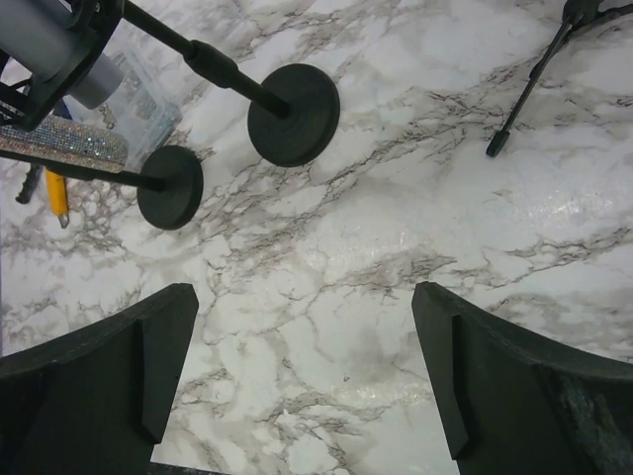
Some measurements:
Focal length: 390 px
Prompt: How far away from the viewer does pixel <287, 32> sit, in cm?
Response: The depth is 43.4cm.

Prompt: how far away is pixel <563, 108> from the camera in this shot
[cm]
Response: Its depth is about 30.2cm.

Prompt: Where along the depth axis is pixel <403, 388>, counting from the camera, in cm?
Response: 35.0cm or so.

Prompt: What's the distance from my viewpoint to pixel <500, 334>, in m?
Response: Roughly 0.089m from the viewpoint.

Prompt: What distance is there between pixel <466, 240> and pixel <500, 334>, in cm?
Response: 25.8cm or so.

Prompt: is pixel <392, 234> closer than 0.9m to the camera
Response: Yes.

